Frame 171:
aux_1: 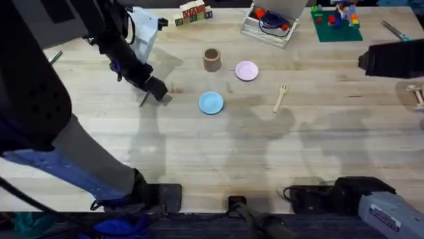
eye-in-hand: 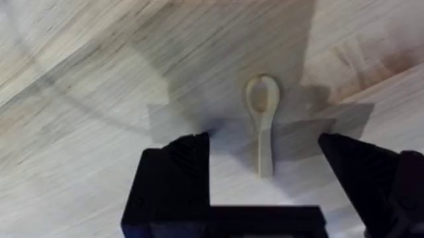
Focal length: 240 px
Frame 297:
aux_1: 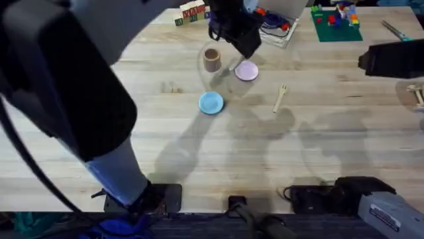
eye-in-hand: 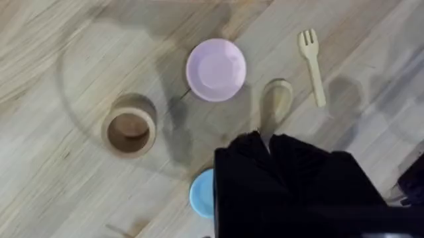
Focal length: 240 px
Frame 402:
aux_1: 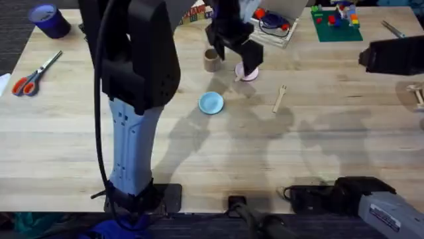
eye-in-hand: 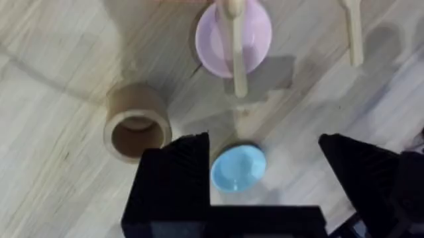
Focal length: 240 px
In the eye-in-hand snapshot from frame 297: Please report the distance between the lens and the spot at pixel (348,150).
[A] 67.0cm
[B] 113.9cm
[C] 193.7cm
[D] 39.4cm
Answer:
[D]
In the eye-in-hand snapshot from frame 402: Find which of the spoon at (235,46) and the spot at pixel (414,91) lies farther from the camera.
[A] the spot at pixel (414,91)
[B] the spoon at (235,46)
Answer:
[A]
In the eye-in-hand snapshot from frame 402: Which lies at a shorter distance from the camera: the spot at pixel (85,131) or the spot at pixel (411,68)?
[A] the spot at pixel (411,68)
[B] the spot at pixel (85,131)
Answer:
[B]
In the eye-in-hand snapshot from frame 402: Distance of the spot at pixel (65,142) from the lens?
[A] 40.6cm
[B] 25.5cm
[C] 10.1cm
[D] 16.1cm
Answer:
[B]
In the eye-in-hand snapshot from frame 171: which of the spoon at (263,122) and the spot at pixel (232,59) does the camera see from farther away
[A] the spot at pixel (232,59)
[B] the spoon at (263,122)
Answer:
[B]
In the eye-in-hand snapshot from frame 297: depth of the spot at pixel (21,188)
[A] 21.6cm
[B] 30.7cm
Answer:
[B]
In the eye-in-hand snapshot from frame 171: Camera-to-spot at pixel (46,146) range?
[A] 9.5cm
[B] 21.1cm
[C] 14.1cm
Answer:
[B]
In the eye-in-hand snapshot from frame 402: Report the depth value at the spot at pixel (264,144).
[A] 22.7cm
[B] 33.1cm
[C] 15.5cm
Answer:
[B]
